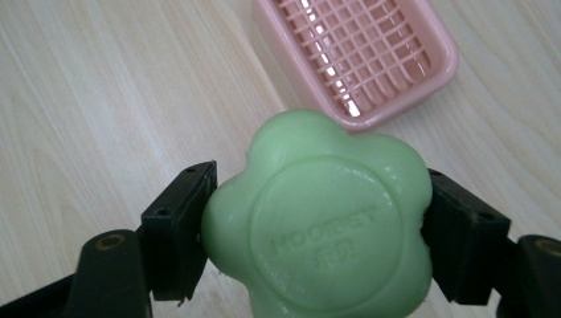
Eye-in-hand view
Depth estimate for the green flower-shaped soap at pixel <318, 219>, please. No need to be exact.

~7 cm

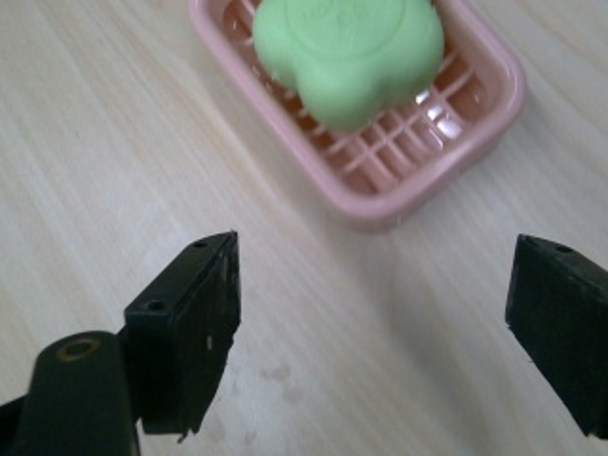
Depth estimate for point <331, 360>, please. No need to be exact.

~17 cm

